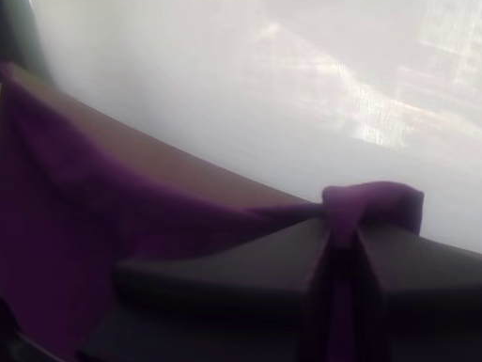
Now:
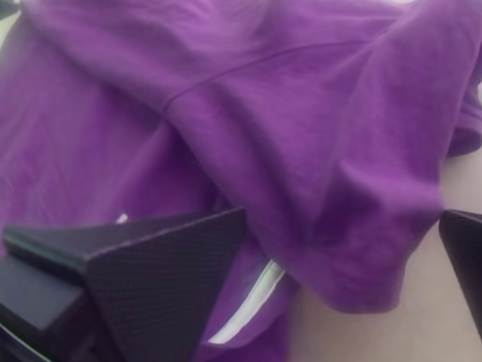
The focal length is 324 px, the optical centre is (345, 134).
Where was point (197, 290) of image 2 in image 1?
on the gripper
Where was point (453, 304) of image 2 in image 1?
out of view
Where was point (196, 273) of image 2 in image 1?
on the gripper
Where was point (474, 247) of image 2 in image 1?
on the gripper
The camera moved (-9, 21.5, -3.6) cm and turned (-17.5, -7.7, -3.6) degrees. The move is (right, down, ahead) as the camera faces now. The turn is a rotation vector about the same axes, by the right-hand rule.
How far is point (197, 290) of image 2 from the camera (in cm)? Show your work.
In image 1: it moves with the camera, so can't triangulate
Depth ≈ 7.4 cm
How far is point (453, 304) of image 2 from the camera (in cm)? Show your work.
In image 1: out of view, so can't triangulate
Depth ≈ 14.6 cm
